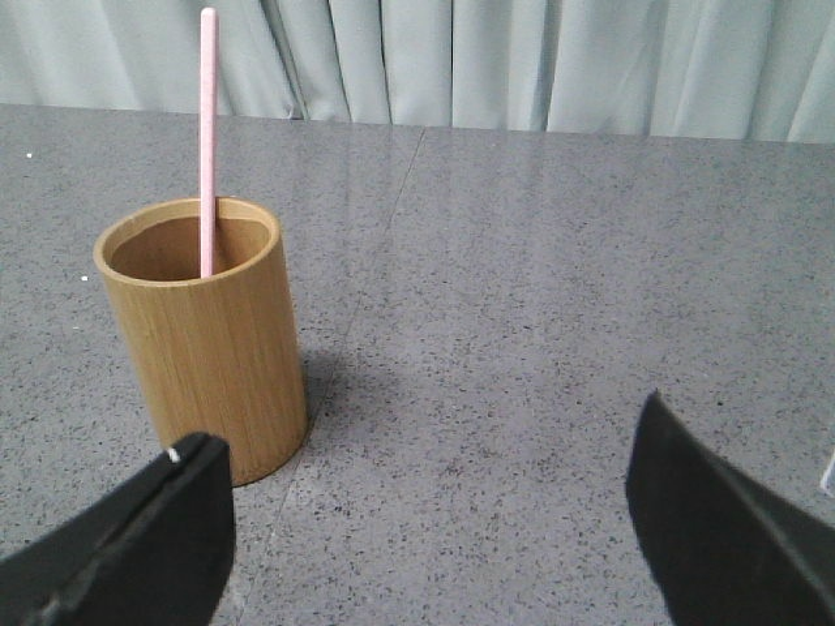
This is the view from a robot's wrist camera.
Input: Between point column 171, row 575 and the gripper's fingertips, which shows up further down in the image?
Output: In the image, point column 171, row 575 appears further down.
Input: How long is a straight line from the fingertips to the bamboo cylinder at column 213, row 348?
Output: The straight-line distance between the gripper tips and the bamboo cylinder at column 213, row 348 is 0.195 meters.
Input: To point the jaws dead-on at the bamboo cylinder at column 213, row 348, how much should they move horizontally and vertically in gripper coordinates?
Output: The in-plane displacement from the gripper axis to the bamboo cylinder at column 213, row 348 amounts to 0.094 meters left and 0.051 meters down.
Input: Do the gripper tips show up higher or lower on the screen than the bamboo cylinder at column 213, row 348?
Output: The gripper tips are lower in the image.
